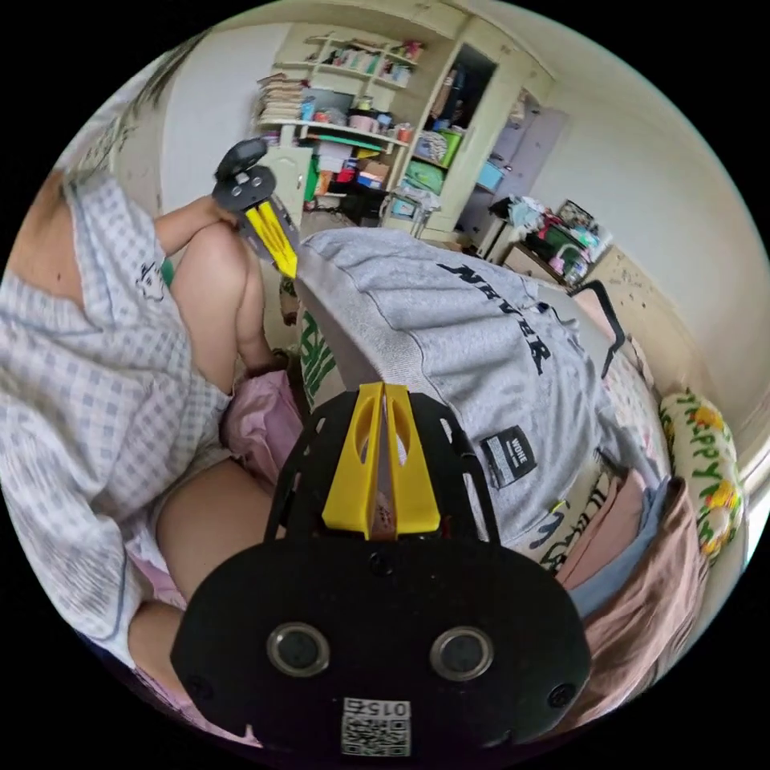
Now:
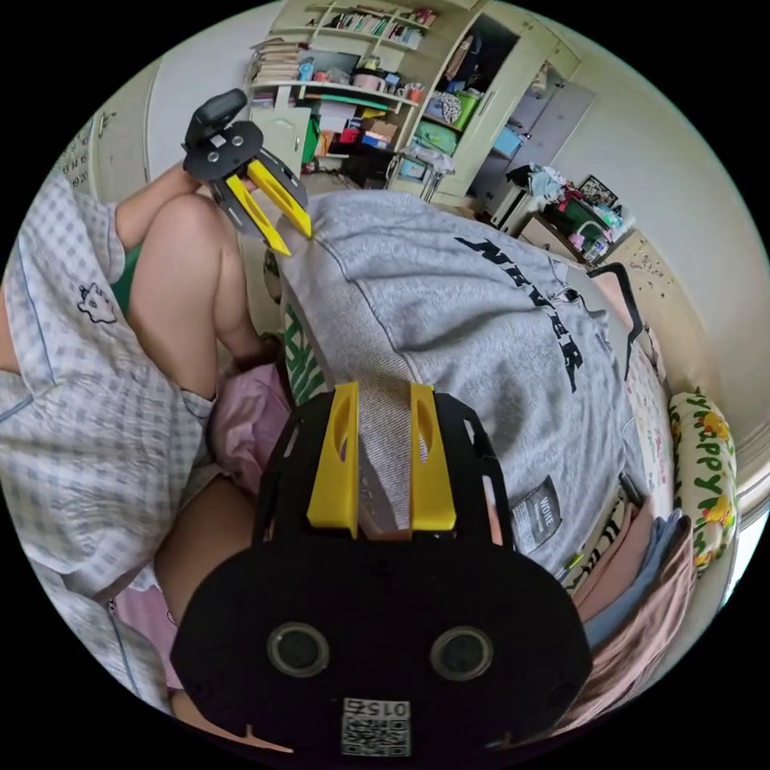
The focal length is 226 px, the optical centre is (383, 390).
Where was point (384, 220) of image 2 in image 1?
[382, 251]
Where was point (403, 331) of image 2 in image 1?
[397, 321]
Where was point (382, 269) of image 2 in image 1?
[383, 284]
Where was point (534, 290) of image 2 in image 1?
[504, 302]
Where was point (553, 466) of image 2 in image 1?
[521, 419]
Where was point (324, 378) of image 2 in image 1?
[336, 364]
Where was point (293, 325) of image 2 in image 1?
[309, 327]
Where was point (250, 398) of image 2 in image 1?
[262, 396]
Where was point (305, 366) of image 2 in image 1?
[318, 357]
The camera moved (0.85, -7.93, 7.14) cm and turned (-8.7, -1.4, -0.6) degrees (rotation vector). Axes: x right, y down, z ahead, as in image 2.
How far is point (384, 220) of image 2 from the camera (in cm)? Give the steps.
Same point in image 1: (382, 251)
Lens distortion: too large to triangulate
Depth by eye ≈ 30.0 cm
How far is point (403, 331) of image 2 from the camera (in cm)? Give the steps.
Same point in image 1: (397, 321)
Lens distortion: small
Without the rotation = (397, 321) rotated by (8.7, 1.4, 0.6) degrees = (405, 281)
Parallax in y = 281 - 331 = -50 px
Pixels from centre = 281 - 390 = -109 px
Depth = (focal length * move down - pixels from centre * move ahead) / parallax = (226 * (-7.93) - (-109) * 7.14) / (-50) = (-1792.18 - (-778.26)) / (-50) = -1013.92 / (-50) = 20.3 cm
